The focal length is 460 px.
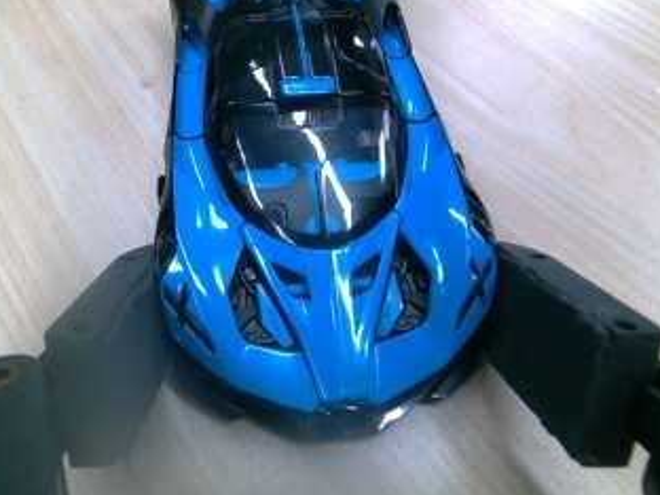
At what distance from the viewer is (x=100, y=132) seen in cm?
13.1

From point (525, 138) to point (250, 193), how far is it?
0.089 metres

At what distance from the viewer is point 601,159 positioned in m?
0.137

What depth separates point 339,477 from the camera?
0.091 meters

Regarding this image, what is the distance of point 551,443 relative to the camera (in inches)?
3.83

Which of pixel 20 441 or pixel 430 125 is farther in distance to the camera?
pixel 430 125

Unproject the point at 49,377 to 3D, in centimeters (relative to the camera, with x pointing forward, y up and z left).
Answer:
(5.9, -1.8, 3.8)

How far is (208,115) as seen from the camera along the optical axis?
0.100 meters

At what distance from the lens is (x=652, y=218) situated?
0.419 feet

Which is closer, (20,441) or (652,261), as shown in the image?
(20,441)

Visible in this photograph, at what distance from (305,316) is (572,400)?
0.043 meters

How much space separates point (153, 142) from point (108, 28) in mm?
60

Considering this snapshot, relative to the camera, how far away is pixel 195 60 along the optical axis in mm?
106

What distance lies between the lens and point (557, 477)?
94mm

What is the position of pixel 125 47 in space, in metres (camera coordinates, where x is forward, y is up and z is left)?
(0.151, 0.069, 0.070)

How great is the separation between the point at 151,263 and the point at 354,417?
0.150ft

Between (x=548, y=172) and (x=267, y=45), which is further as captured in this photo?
(x=548, y=172)

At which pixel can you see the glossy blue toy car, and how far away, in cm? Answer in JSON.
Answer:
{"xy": [316, 202], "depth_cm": 9.3}
